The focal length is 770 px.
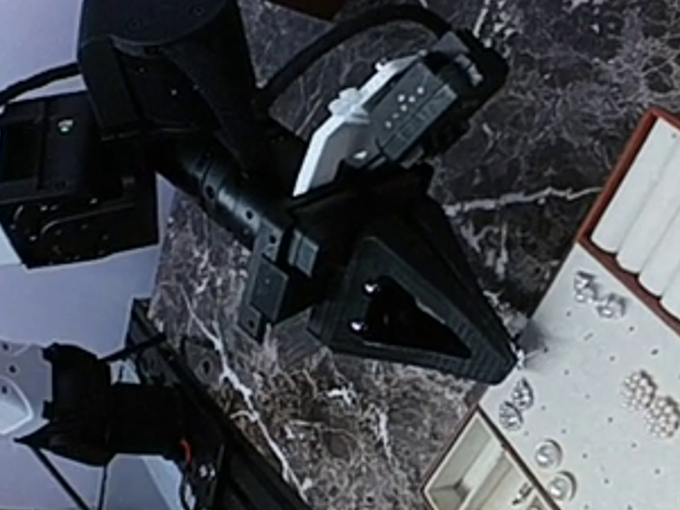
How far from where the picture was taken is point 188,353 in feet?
2.279

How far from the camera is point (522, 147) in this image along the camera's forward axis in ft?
1.201

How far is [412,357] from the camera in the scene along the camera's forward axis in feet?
1.061

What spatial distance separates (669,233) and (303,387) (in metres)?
0.302

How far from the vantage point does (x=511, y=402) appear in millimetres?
318

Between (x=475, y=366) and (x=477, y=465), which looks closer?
(x=475, y=366)

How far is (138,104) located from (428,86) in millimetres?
129

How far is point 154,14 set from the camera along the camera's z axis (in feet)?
0.960

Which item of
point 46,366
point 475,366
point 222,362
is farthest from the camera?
point 222,362

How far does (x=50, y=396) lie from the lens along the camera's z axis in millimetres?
564

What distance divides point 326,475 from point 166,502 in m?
0.284

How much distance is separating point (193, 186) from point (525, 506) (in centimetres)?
20.6

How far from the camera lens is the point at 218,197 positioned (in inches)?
13.66

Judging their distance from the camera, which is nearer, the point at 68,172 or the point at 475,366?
the point at 475,366

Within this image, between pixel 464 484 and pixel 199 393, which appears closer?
pixel 464 484

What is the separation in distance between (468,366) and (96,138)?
196 millimetres

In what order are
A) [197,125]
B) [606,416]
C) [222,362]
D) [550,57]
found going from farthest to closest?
[222,362] → [550,57] → [197,125] → [606,416]

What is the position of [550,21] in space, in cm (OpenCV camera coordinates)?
(10.3, -11.5, 36.0)

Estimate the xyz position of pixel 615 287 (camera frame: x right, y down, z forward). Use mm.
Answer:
(104, 14, 281)

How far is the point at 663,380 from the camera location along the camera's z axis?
0.257 metres

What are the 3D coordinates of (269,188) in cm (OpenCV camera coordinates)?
(-3.0, -2.8, 33.1)

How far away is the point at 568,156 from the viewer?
1.115ft

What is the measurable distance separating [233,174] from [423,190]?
8.4 centimetres
